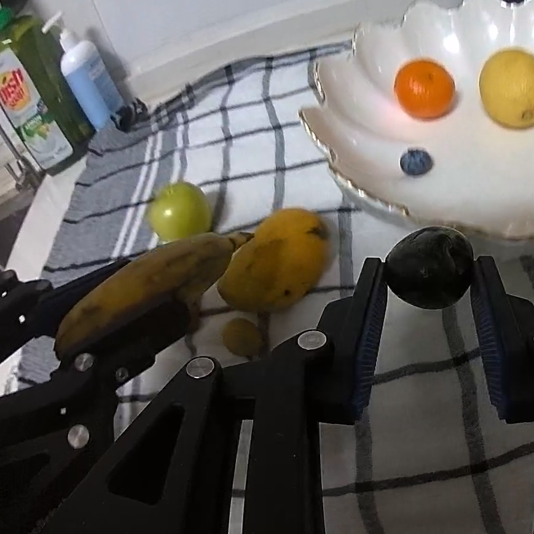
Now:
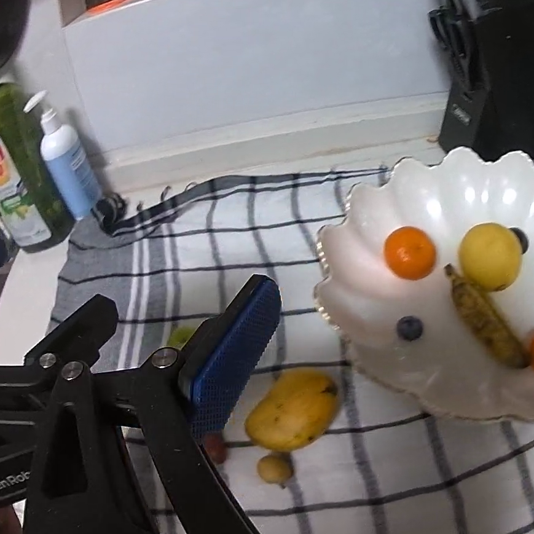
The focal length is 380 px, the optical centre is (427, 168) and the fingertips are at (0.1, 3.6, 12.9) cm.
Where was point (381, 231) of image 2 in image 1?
[392, 67]
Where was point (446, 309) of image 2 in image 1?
[467, 146]
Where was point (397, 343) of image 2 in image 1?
[406, 180]
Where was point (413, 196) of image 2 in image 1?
[428, 33]
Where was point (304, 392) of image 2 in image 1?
[285, 232]
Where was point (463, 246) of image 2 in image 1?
[482, 75]
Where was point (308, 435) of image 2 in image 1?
[286, 287]
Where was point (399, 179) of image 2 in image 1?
[412, 20]
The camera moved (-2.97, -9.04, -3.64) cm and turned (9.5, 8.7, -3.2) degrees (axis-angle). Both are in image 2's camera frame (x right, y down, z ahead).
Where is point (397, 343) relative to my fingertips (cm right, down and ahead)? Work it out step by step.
Same point in image 1: (406, 180)
Lens distortion: too large to triangulate
Depth by eye ≈ 27.9 cm
Right of the camera ≈ -2.4 cm
Down from the camera ≈ 13.9 cm
Offset = (right, down, depth) - fingertips = (-2.4, 13.9, 27.9) - (0.1, 3.6, 12.9) = (-2.5, 10.3, 15.0) cm
If I closed now, would that point be between the fingertips? no
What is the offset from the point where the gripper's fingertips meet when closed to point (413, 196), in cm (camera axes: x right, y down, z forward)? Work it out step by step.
Same point in image 1: (428, 33)
Lens distortion: small
Without the rotation = (428, 33) rotated by (-9.5, -8.7, 3.2) degrees = (377, 98)
Parallax in y = 98 - 196 = -98 px
Pixels from centre = 98 - 168 = -70 px
Depth = (focal length × move down - pixels from centre × move ahead) / parallax = (380 × (-9.04) - (-70) × (-3.64)) / (-98) = (-3435.2 - 254.8) / (-98) = -3690 / (-98) = 37.7 cm
Right of the camera = (x - centre x) × depth / focal length = (413 - 427) × 37.7 / 380 = -1.4 cm
Down from the camera = (y - centre y) × depth / focal length = (196 - 168) × 37.7 / 380 = 2.8 cm
Offset = (right, down, depth) - fingertips = (-1.4, 2.8, 37.7) - (0.1, 3.6, 12.9) = (-1.5, -0.8, 24.8) cm
If I closed now, would that point be between the fingertips? no
